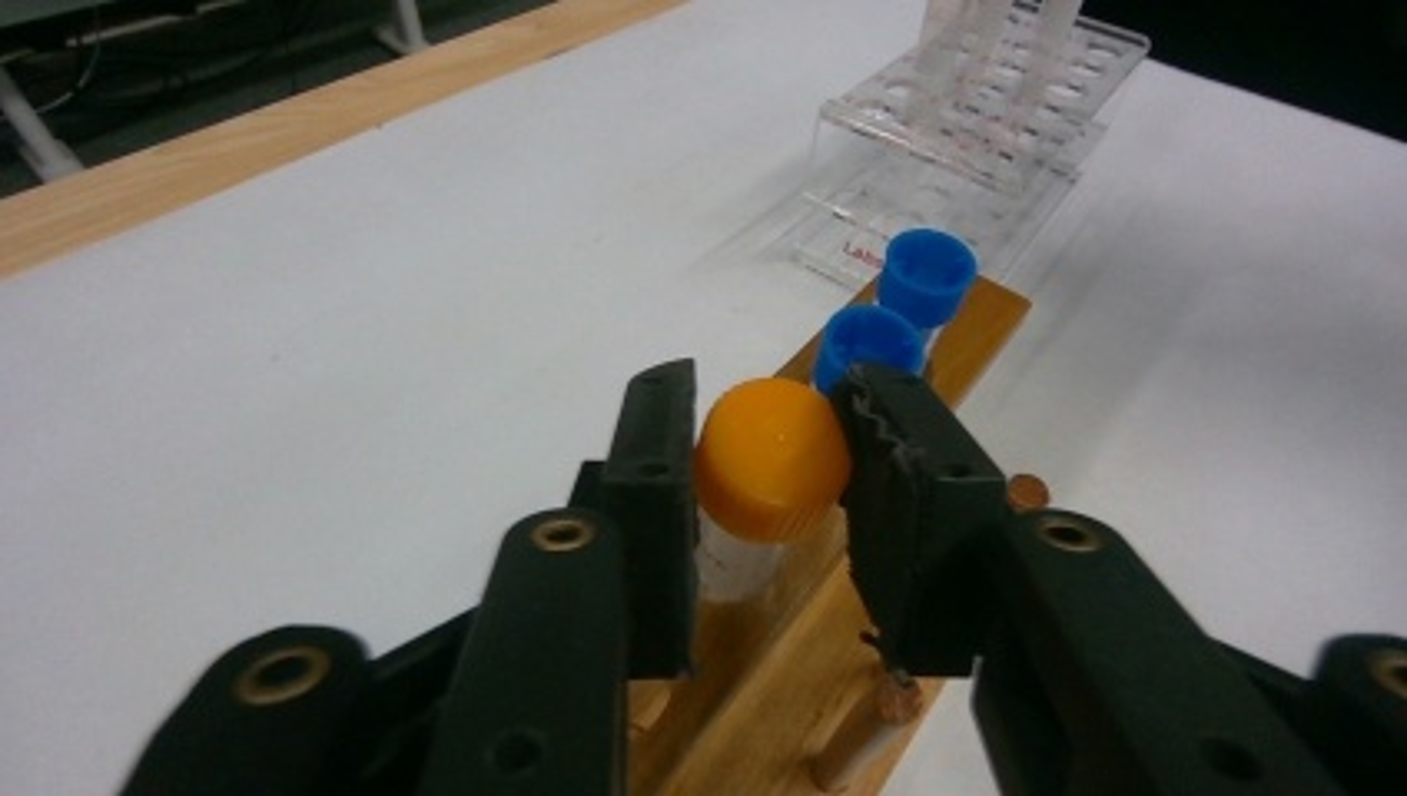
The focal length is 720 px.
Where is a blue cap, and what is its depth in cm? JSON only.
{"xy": [930, 260], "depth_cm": 12.3}
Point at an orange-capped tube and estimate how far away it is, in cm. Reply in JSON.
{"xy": [768, 456], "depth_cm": 8.7}
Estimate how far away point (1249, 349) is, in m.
0.298
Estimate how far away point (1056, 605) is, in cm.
5.9
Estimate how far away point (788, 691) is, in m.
0.183
